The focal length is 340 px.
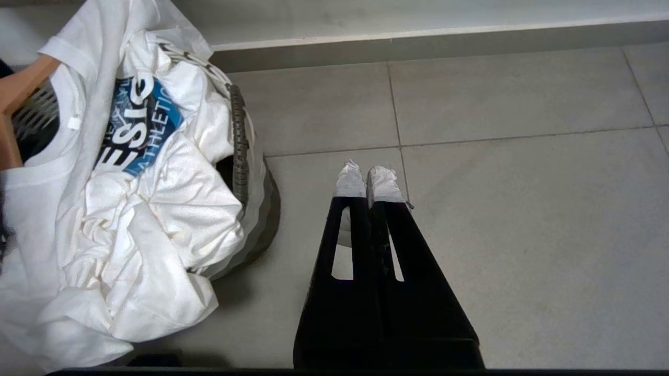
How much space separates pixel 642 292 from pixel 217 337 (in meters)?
0.84

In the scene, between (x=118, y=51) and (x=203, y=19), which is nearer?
(x=118, y=51)

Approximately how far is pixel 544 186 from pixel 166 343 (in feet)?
2.76

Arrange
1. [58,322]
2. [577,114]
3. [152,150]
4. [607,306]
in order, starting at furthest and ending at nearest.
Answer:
[577,114], [607,306], [152,150], [58,322]

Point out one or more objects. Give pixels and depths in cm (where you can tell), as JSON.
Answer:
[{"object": "laundry basket", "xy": [261, 208]}, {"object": "white printed T-shirt", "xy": [130, 208], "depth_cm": 36.4}]

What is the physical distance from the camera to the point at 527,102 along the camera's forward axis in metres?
0.79

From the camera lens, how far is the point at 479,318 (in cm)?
65.3

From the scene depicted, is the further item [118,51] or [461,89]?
[461,89]

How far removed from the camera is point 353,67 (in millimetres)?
836

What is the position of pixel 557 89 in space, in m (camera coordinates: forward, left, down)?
(0.801, -0.524, -0.230)

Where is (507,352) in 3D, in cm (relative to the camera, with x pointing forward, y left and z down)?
(63.7, -32.4, 31.6)

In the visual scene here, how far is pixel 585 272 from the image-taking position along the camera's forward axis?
26.74 inches

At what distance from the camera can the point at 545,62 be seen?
824 mm

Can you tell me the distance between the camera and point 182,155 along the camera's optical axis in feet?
1.28

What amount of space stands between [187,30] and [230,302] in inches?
19.78

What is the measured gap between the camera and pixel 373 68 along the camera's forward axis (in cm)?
83.4

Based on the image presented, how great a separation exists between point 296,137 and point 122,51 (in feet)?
1.31

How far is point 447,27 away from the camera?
76.3 cm
